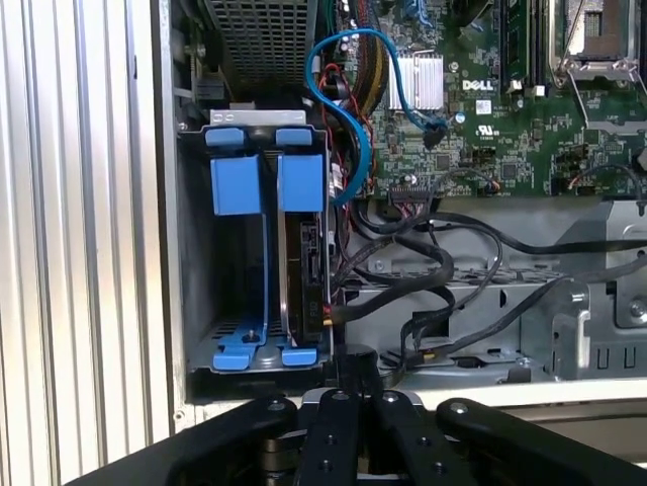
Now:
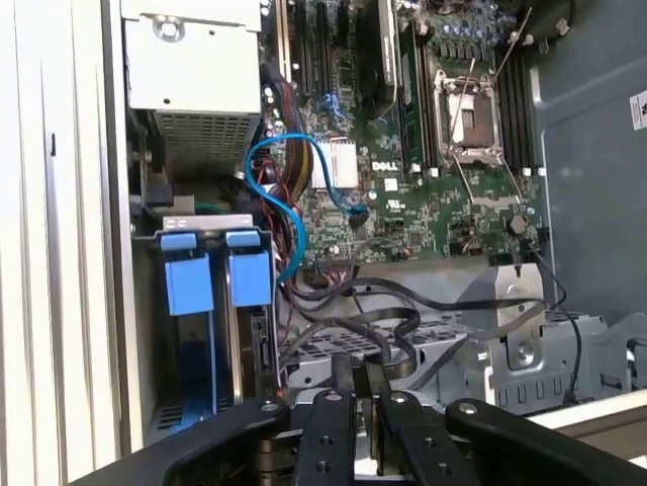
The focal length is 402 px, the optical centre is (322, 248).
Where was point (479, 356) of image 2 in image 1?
[574, 297]
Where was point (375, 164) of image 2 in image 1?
[466, 83]
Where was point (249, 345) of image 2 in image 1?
[297, 256]
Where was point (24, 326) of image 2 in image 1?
[109, 239]
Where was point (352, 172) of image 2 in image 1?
[437, 92]
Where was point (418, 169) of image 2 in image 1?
[518, 87]
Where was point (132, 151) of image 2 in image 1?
[184, 44]
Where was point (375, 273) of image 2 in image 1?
[457, 209]
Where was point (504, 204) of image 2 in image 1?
[632, 129]
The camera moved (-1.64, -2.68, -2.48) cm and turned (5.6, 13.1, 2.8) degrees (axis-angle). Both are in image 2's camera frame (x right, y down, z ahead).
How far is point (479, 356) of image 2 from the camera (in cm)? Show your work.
Match in image 1: (574, 297)
Lens distortion: small
With the camera's turn undone = (574, 297) rotated by (-5.6, -13.1, -2.8) degrees = (466, 321)
Disparity in y = 321 - 356 = -35 px
Pixels from centre = 321 - 248 = 73 px
Depth = (focal length × move down - pixels from centre × move ahead) / disparity = (402 × (-2.68) - 73 × (-2.48)) / (-35) = (-1077.36 - (-181.04)) / (-35) = -896.32 / (-35) = 25.6 cm
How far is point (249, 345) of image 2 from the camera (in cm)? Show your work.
Match in image 1: (297, 256)
Lens distortion: small
With the camera's turn undone = (297, 256) rotated by (-5.6, -13.1, -2.8) degrees = (203, 300)
Disparity in x = 203 - 249 = -46 px
Pixels from centre = 203 - 322 = -119 px
Depth = (focal length × move right - pixels from centre × move ahead) / disparity = (402 × (-1.64) - (-119) × (-2.48)) / (-46) = (-659.28 - 295.12) / (-46) = -954.4 / (-46) = 20.7 cm
